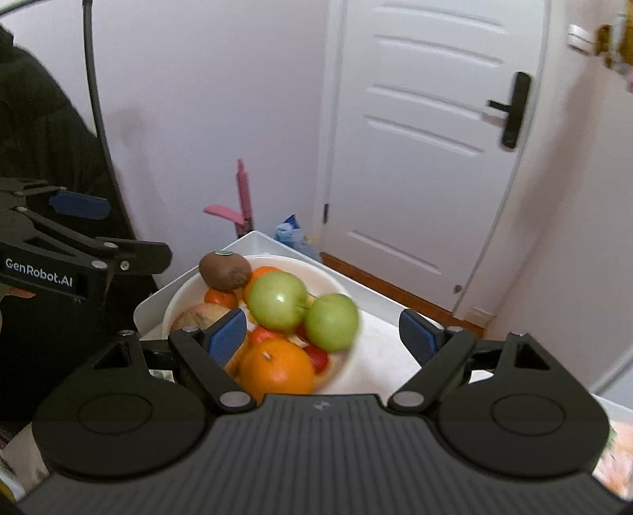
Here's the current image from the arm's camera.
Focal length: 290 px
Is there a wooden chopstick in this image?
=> no
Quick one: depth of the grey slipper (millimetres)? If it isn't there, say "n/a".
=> n/a
depth of pixel [483, 260]
(in millimetres)
=> approximately 1085 millimetres
Where in the image do you see a brown kiwi, and how far from the camera (in millimetres)? If it isn't there, say "n/a".
=> [224, 270], 272 millimetres
Which is at less depth: pixel [262, 277] or the large orange? If it isn't there, say "n/a".
=> the large orange
Give the pixel coordinates of the white bowl. If it isn't there, say "n/a".
=> [316, 269]
How far back from the lens is pixel [518, 296] (millimetres)?
=> approximately 922 millimetres
